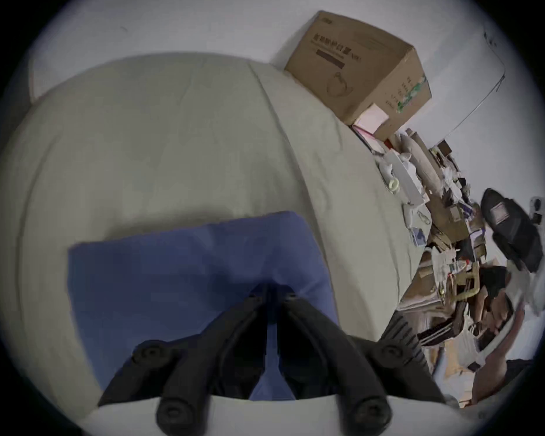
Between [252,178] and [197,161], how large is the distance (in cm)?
8.1

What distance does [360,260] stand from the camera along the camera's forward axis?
249mm

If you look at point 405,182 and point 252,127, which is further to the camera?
point 405,182

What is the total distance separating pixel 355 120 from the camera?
0.582 m

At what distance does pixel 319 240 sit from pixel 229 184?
0.477 feet

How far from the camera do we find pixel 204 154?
0.213 m

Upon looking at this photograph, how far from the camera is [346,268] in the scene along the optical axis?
0.228 meters

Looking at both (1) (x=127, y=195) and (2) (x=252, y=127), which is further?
(2) (x=252, y=127)

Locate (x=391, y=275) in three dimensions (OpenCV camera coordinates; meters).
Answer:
(0.246, 0.120, 0.273)

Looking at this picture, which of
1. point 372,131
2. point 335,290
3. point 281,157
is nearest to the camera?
point 335,290

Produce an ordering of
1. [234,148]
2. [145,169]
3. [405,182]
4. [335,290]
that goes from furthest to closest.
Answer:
[405,182]
[234,148]
[335,290]
[145,169]

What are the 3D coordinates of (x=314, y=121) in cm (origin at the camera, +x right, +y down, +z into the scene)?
(12.5, -28.6, 43.1)

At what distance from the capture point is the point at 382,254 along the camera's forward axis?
288 millimetres

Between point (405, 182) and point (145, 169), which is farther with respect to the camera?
point (405, 182)

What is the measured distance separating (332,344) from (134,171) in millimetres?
249

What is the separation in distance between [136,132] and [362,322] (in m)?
0.454

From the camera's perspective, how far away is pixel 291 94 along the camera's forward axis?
484mm

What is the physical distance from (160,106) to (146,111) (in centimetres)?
3.2

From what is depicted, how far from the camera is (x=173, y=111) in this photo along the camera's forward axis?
22.8cm

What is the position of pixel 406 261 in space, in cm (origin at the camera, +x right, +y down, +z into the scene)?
(34.8, 11.2, 32.9)

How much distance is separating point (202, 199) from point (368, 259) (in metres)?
0.284

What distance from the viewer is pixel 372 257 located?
0.269 meters

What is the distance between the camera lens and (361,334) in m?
0.185
